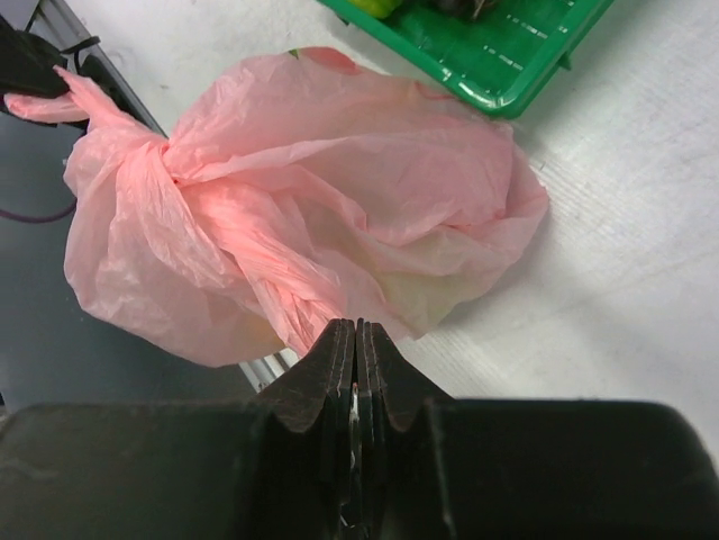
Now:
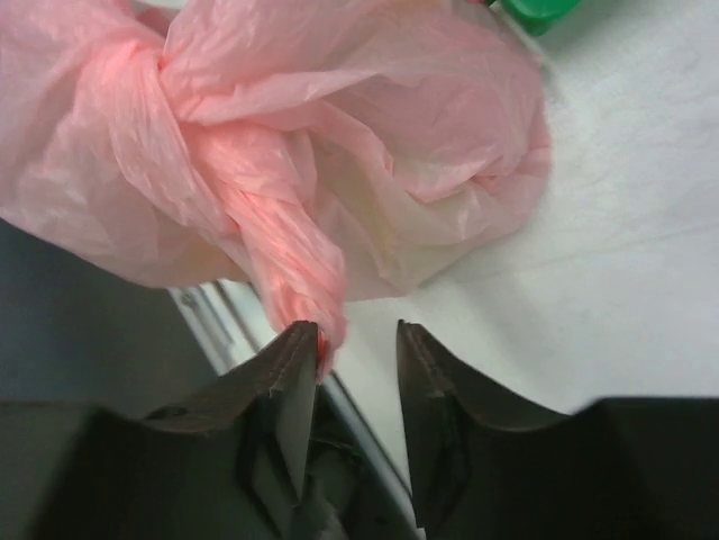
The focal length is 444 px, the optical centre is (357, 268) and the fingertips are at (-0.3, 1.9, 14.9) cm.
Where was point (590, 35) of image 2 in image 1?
[561, 108]
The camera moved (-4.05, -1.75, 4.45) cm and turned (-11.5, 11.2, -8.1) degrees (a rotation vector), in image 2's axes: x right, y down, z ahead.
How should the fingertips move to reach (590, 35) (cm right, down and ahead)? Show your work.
Same point in image 1: (561, 108)
Lens distortion: small
With the camera's turn undone = (561, 108) rotated by (11.5, -11.2, 8.1) degrees = (503, 41)
Parallax in x = 503 − 590 = -87 px
Pixels from centre = 503 − 357 = 146 px
Depth = (focal length × move right − pixels from centre × move ahead) ÷ parallax = (444 × (-4.05) − 146 × 4.45) ÷ (-87) = (-1798.2 − 649.7) ÷ (-87) = -2447.9 ÷ (-87) = 28.1 cm
Right of the camera ≈ 14.9 cm
Down from the camera ≈ -14.9 cm
From the fingertips = (right, down, depth) − fingertips = (14.9, -14.9, 28.1) − (-0.3, 1.9, 14.9) = (15.2, -16.8, 13.2) cm
Between the fingers? no
